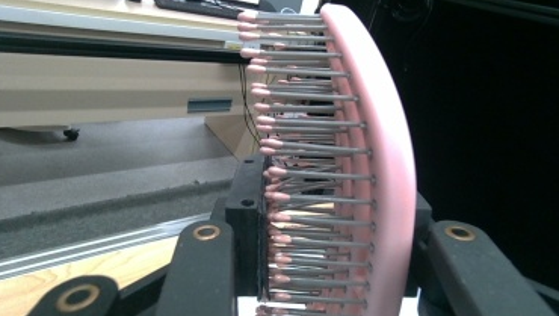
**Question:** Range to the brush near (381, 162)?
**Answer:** ~7.3 cm

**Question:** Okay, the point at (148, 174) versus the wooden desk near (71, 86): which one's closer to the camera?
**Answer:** The wooden desk near (71, 86)

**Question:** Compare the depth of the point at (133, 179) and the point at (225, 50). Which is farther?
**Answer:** The point at (133, 179)

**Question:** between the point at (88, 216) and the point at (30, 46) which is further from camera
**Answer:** The point at (88, 216)

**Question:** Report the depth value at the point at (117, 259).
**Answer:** ~42.3 cm

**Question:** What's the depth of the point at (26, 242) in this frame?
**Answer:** ~111.3 cm

